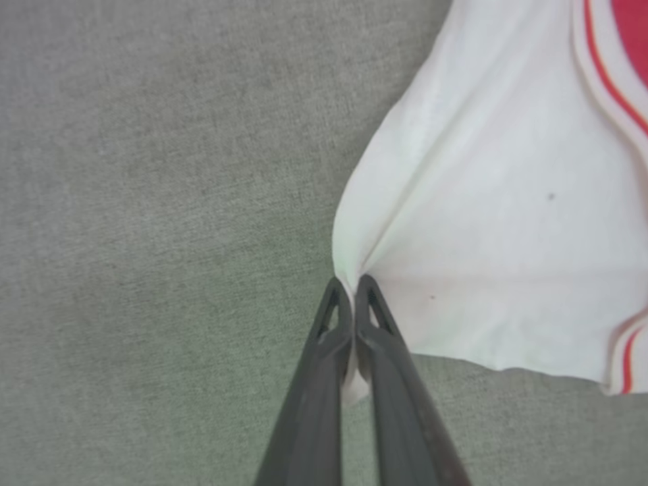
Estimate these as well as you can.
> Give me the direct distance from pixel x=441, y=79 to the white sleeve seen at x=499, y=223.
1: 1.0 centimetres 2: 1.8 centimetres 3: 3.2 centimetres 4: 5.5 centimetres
4: 5.5 centimetres
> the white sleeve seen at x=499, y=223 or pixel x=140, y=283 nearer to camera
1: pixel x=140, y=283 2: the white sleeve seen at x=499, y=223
2: the white sleeve seen at x=499, y=223
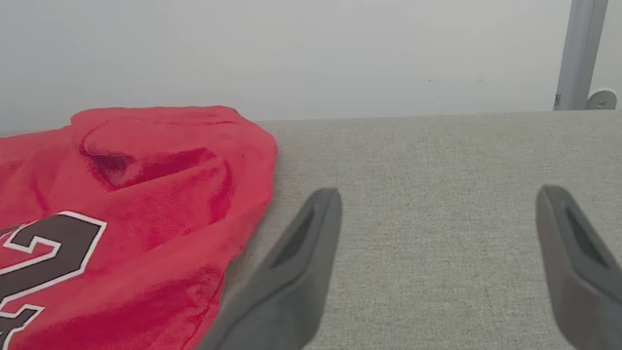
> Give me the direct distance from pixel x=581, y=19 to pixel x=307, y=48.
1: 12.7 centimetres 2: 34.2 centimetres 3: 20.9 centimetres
2: 34.2 centimetres
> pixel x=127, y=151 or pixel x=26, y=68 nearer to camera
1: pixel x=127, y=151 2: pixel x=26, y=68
1: pixel x=127, y=151
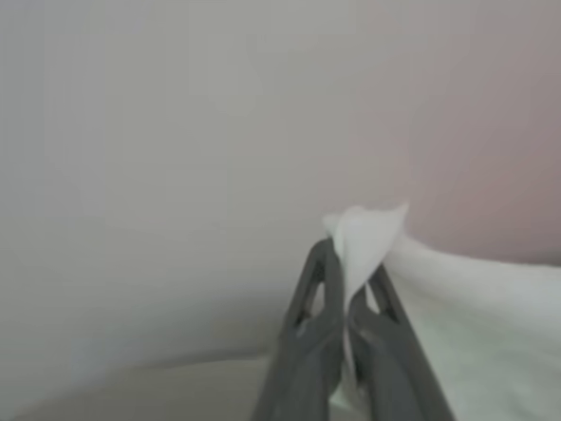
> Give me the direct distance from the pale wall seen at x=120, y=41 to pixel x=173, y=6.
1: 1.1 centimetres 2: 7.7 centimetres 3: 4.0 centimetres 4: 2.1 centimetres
3: 4.0 centimetres
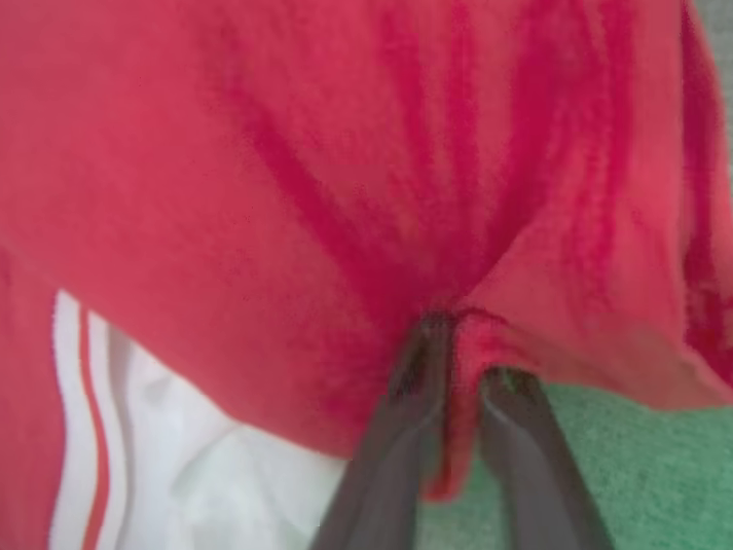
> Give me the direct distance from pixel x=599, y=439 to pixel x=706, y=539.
2.3 centimetres
